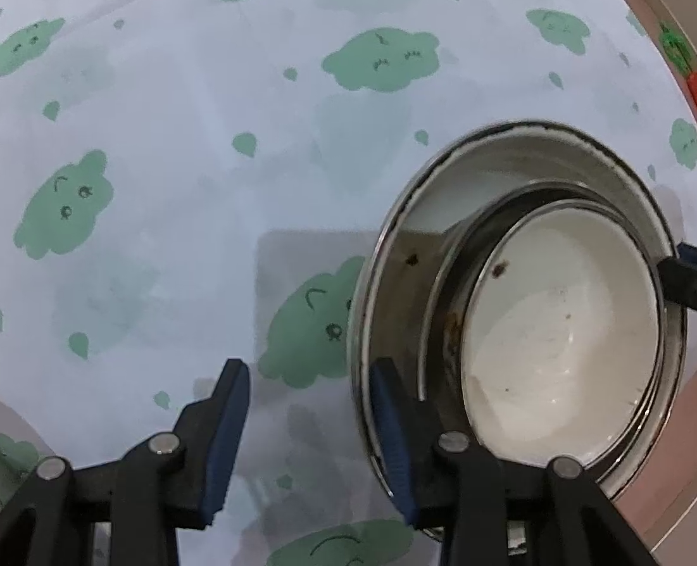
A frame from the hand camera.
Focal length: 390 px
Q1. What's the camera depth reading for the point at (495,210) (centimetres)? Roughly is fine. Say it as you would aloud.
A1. Twelve centimetres

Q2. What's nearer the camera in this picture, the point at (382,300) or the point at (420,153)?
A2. The point at (382,300)

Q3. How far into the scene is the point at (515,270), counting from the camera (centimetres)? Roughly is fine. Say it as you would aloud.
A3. Sixteen centimetres

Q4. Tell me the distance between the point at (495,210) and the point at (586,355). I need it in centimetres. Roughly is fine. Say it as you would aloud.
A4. Ten centimetres

